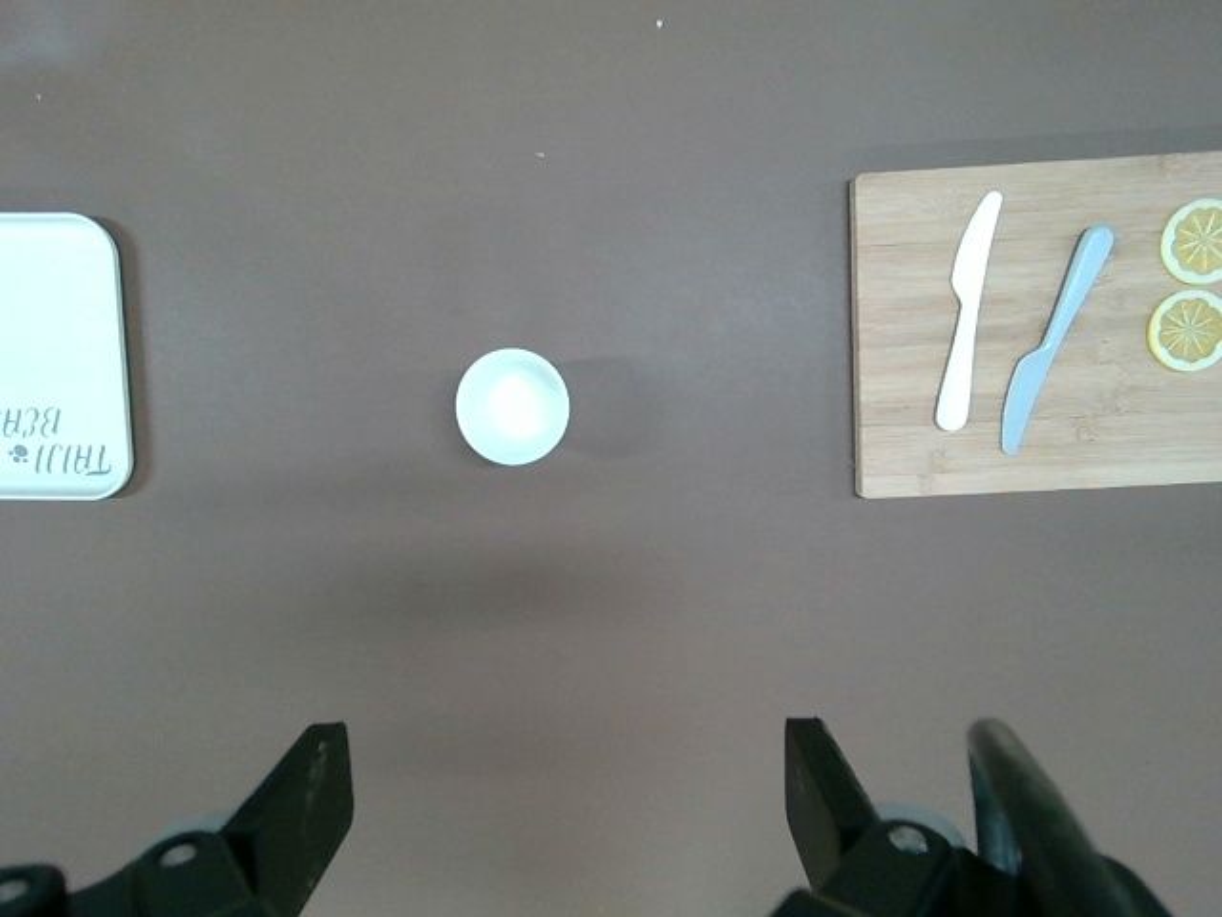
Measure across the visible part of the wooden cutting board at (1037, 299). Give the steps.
Physical span ≈ 23.9 cm
Edges: (1032, 164), (1046, 489)
Span in the image = √((1046 - 1032)² + (489 - 164)²) = 325 px
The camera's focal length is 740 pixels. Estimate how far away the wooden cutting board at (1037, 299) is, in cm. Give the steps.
Depth = focal length · physical span / span in the image = 740 · 23.9 / 325 = 54.4 cm
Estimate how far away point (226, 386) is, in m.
0.577
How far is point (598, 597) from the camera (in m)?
0.587
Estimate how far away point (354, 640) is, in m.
0.597
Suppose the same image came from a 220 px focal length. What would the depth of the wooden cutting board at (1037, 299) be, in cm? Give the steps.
Depth = focal length · physical span / span in the image = 220 · 23.9 / 325 = 16.2 cm
